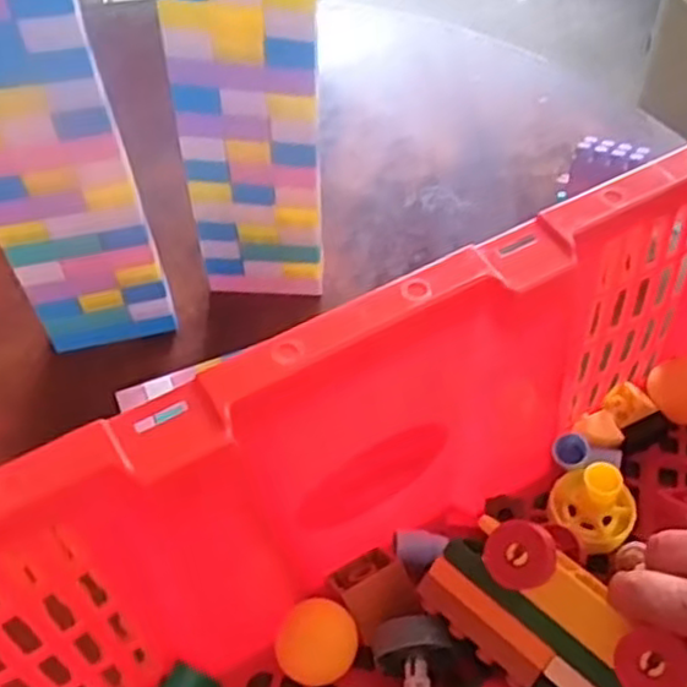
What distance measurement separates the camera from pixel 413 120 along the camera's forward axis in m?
0.62

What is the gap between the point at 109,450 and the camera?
27.7cm

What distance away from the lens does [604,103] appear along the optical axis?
621 millimetres

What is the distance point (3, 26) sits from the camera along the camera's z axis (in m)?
0.35

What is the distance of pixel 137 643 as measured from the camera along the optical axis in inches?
13.83

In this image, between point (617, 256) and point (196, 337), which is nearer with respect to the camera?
point (617, 256)

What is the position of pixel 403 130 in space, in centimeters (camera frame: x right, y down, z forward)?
(4.5, -15.7, 61.3)

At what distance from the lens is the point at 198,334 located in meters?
0.50

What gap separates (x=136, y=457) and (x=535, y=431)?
211 millimetres

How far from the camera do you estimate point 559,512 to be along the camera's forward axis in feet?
1.37

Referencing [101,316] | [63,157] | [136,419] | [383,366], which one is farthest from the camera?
[101,316]

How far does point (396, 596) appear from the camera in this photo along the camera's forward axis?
0.37 m

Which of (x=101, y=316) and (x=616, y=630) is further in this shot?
(x=101, y=316)

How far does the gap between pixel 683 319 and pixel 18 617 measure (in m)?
0.35

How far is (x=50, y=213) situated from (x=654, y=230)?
28.8 cm

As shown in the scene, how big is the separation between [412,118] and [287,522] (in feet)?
1.23

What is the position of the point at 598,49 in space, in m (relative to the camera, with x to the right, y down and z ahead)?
(0.461, -0.530, 1.471)

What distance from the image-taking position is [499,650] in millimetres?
333

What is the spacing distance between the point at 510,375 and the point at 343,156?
0.935 feet

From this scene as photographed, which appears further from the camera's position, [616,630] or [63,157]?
[63,157]

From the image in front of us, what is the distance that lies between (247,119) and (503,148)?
243mm

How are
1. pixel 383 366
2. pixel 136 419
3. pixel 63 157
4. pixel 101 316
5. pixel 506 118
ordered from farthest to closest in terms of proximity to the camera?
pixel 506 118 > pixel 101 316 > pixel 63 157 > pixel 383 366 > pixel 136 419

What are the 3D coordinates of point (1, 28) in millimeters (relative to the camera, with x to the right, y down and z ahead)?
(-136, -126, 346)
